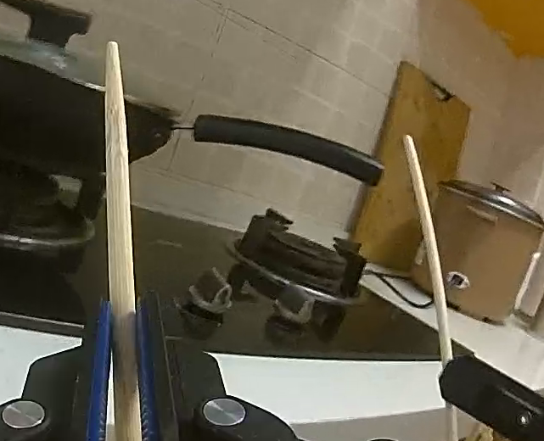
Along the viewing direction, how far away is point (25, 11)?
Roughly 17.1 inches from the viewpoint.
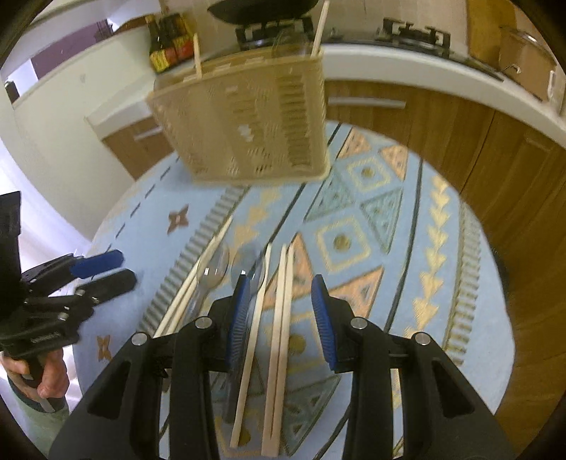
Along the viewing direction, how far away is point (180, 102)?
Roughly 6.7 inches from the viewpoint.
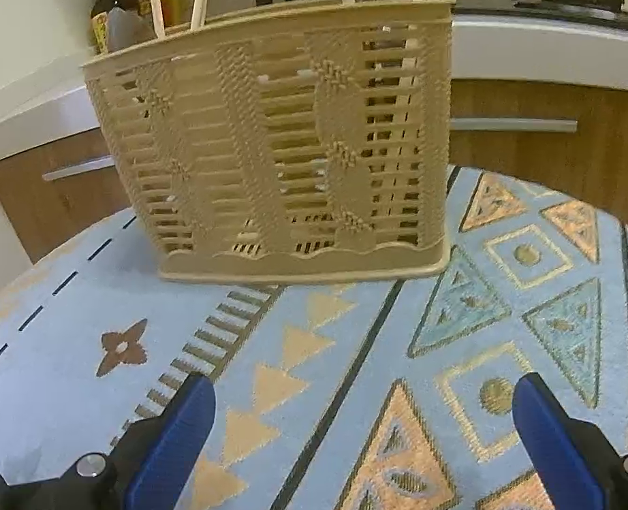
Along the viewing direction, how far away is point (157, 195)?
Roughly 8.8 inches from the viewpoint.
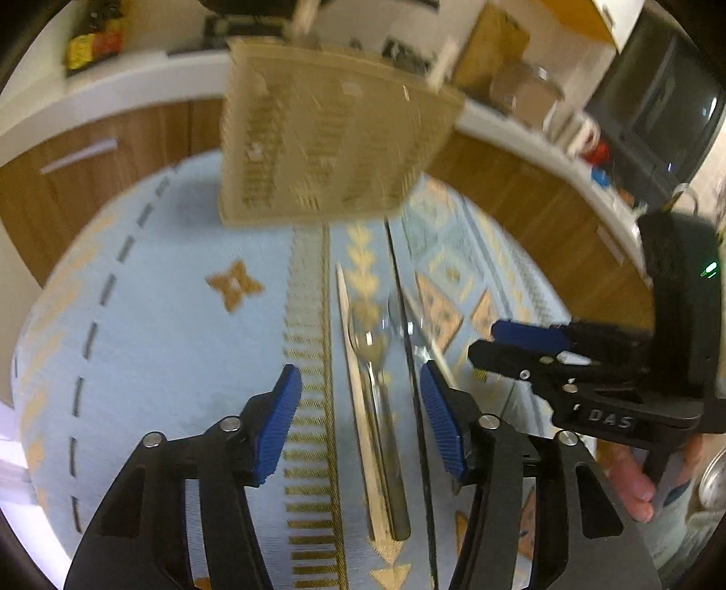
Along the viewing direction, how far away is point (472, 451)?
Roughly 2.7 inches from the viewpoint.
